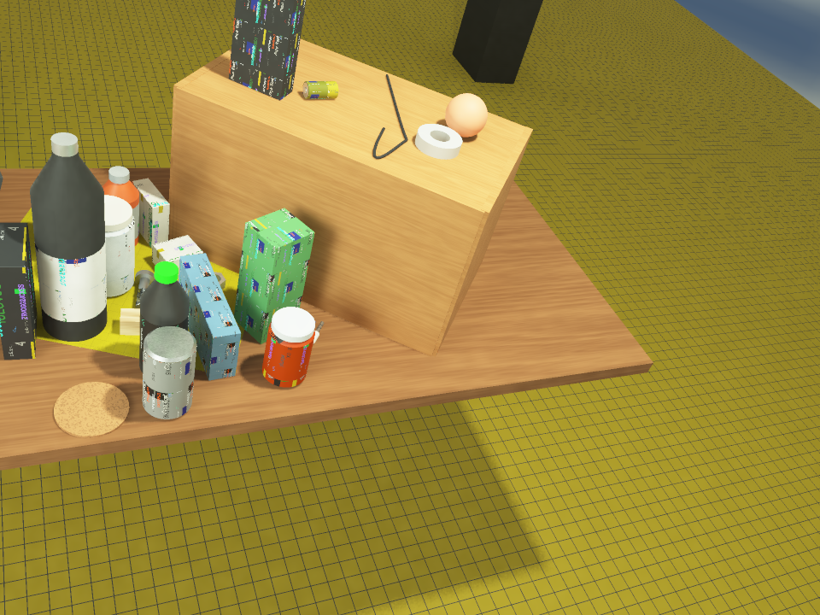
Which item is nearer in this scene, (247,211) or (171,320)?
(171,320)

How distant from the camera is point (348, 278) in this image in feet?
4.072

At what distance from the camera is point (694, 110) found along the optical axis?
14.980 feet

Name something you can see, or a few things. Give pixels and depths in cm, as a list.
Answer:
- box (209, 317): 109.8 cm
- bolt (143, 283): 121.3 cm

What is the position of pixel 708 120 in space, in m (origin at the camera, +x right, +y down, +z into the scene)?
(1.730, -1.086, 4.510)

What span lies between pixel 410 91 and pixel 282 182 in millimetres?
294

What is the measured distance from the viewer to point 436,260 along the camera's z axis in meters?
1.164

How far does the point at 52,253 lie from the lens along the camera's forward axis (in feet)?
3.336

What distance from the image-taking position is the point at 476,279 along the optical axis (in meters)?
1.461

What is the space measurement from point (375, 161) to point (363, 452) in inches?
47.63

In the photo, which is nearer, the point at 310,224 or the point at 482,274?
the point at 310,224

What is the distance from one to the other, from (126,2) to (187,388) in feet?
11.245

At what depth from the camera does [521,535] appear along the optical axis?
82.03 inches

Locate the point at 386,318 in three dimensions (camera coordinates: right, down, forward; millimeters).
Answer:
(-38, 17, 1263)

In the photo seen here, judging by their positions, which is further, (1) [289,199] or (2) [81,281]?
(1) [289,199]

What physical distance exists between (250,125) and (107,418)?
45.8 centimetres

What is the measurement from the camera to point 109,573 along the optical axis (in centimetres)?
174.5

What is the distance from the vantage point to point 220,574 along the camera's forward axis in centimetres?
180.5
